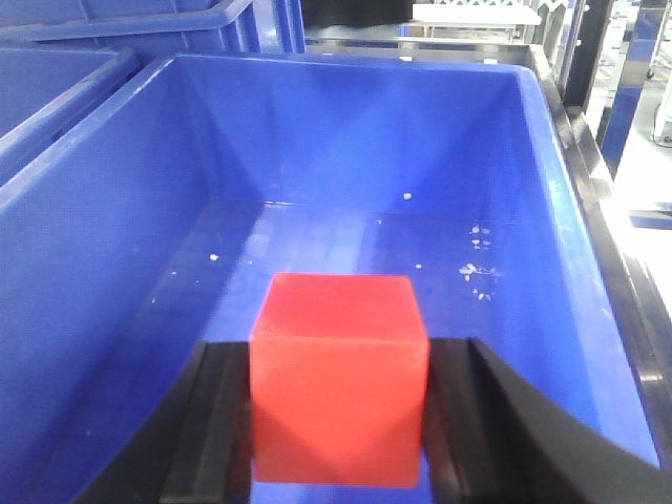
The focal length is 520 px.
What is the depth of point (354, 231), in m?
0.54
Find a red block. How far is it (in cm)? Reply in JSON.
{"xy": [339, 347], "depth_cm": 10.0}
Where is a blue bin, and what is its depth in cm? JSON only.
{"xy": [225, 172], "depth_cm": 57.2}
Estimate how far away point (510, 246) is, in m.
0.41
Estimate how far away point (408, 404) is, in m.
0.10
